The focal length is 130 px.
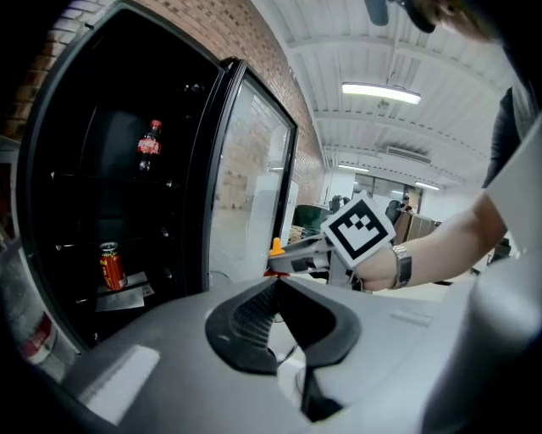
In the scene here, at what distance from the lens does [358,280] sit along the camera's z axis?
152mm

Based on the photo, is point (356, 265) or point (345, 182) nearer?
point (356, 265)

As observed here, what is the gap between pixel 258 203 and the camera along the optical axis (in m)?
0.47

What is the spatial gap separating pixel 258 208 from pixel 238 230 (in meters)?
0.12

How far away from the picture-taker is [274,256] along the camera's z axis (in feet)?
0.68

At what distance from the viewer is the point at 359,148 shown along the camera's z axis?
3.43 metres

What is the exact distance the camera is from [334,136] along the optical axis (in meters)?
3.23

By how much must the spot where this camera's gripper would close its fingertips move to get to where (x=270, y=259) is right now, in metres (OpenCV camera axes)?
(-0.013, 0.022, 0.099)

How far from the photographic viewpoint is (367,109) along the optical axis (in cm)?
186.9

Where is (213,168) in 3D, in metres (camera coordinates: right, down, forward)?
(-0.127, -0.100, 0.248)

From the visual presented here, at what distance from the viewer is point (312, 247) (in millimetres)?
184

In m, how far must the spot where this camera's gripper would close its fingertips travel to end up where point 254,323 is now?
0.05

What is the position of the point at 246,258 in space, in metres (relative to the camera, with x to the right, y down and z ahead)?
(-0.109, 0.167, 0.480)

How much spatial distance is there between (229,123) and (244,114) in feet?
0.22

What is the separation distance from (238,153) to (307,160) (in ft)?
8.41

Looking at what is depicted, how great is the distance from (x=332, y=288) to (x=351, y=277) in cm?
8.3

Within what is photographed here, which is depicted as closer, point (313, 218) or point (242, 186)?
point (242, 186)

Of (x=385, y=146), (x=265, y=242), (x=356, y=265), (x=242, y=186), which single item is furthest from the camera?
(x=385, y=146)

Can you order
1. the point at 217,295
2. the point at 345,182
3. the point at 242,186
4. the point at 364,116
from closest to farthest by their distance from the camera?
the point at 217,295 → the point at 242,186 → the point at 364,116 → the point at 345,182

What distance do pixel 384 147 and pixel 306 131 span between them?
110.18 inches

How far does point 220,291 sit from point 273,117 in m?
0.52

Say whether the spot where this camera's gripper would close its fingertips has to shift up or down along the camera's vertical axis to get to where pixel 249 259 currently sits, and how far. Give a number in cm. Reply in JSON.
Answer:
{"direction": "down", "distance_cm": 12.8}

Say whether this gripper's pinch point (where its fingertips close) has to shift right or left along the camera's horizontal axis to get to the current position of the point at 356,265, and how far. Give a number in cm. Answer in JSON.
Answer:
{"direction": "right", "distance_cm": 8.9}

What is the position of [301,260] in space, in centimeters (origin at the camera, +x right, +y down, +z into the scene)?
(3.9, 6.5, 17.7)

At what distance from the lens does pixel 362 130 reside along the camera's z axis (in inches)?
101.40

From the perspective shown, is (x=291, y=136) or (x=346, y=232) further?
(x=291, y=136)

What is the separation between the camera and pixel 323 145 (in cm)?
373.1
